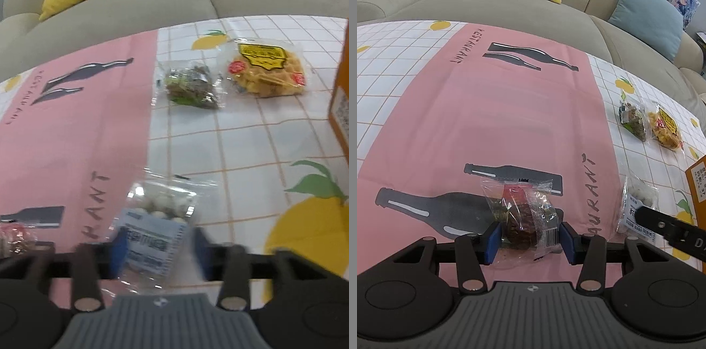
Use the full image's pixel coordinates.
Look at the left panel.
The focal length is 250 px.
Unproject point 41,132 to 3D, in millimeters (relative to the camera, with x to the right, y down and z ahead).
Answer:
(-185, -59, 309)

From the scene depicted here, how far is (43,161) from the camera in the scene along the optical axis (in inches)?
10.77

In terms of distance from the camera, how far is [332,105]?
207 millimetres

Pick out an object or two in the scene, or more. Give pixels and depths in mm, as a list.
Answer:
- yellow crisp bag (266,74): 238 mm
- green-flecked snack bag (190,86): 247 mm

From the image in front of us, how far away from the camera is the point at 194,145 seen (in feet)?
0.79

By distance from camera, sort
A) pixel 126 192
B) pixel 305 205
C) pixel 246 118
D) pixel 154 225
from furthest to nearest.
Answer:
pixel 246 118 → pixel 126 192 → pixel 305 205 → pixel 154 225

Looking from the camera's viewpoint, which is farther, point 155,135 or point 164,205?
point 155,135

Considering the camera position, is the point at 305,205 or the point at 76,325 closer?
the point at 76,325

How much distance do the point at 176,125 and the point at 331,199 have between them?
0.556ft

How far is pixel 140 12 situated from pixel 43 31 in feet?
1.21

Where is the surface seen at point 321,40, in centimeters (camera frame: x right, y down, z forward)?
(24.8, -22.1, 31.9)

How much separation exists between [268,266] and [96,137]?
0.24m

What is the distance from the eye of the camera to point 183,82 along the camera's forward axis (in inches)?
9.65

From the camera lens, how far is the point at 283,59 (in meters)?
0.25

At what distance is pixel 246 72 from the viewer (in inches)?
9.60

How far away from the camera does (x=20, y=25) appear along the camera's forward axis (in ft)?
2.66

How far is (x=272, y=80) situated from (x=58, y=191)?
0.25m

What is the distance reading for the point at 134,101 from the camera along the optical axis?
300mm
